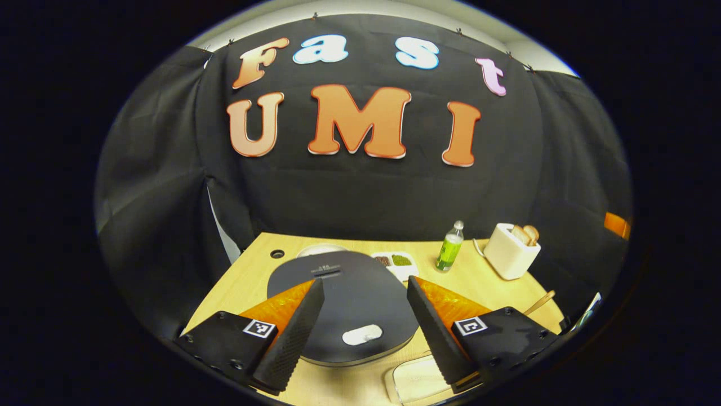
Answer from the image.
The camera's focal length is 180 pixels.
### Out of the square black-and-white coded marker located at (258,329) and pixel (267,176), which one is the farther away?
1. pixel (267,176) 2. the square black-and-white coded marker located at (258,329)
1

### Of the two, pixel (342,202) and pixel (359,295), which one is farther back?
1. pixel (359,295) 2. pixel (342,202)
2

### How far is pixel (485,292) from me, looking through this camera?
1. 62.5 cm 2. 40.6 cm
2

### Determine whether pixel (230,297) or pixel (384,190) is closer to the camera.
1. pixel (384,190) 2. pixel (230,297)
2

